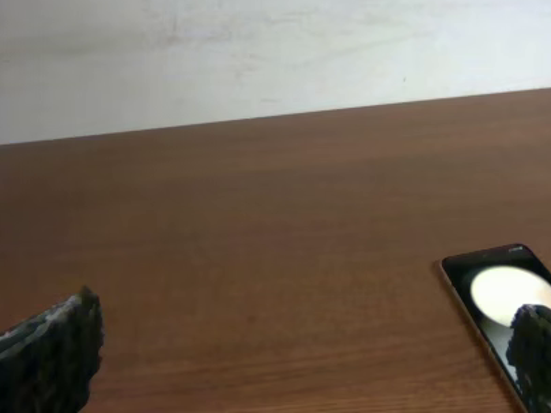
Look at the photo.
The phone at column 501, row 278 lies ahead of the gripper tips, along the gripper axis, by 182 millimetres.
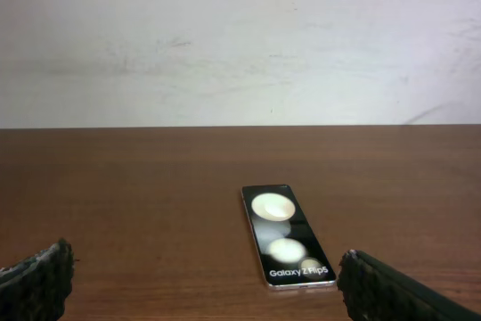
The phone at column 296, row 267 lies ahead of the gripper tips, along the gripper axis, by 149 millimetres.
